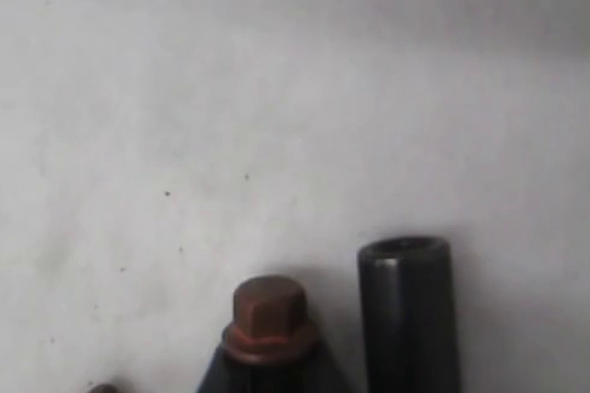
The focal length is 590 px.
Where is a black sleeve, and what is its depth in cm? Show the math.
Position in the image: (410, 337)
Edge pixels: (367, 370), (459, 362)
Size in the image = sqrt((459 - 367)**2 + (370 - 362)**2) = 92 px
Actual size ~ 1.6 cm
Distance from the camera = focal length * actual size / size in the image = 590 * 1.6 / 92 = 10.3 cm
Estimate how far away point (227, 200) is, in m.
0.121
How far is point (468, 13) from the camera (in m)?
0.109
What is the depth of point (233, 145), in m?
0.120
